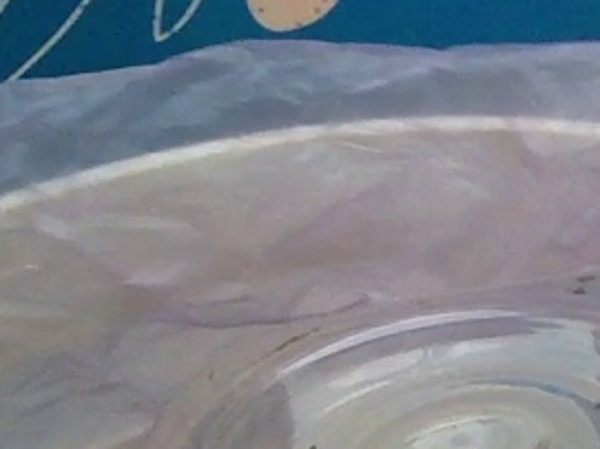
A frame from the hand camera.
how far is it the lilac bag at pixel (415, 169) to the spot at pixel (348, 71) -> 1.6 cm.
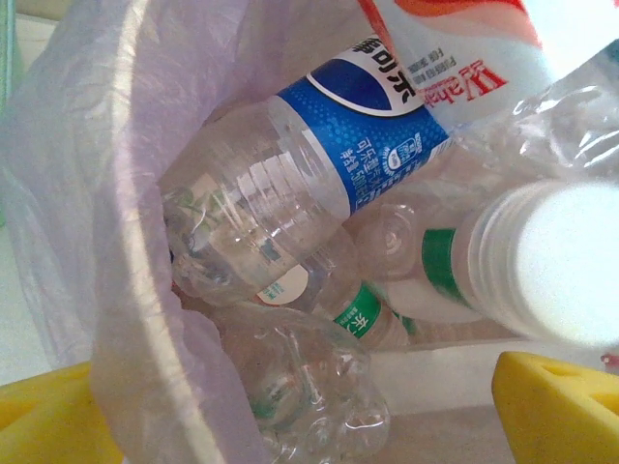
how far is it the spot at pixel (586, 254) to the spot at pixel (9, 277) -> 36.0 cm.
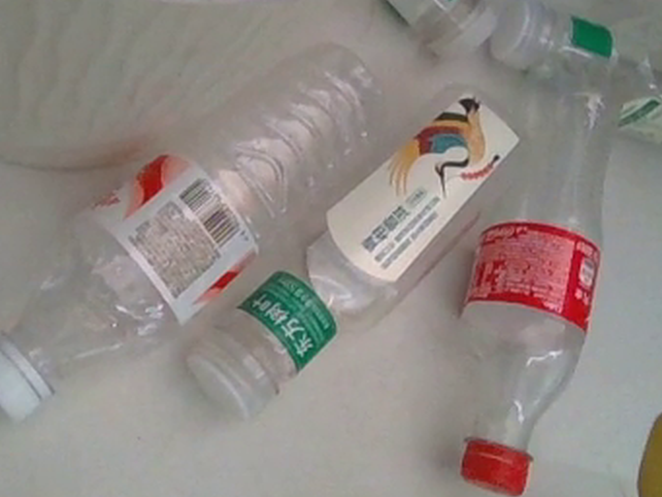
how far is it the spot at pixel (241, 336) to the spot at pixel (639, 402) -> 26.7 cm.
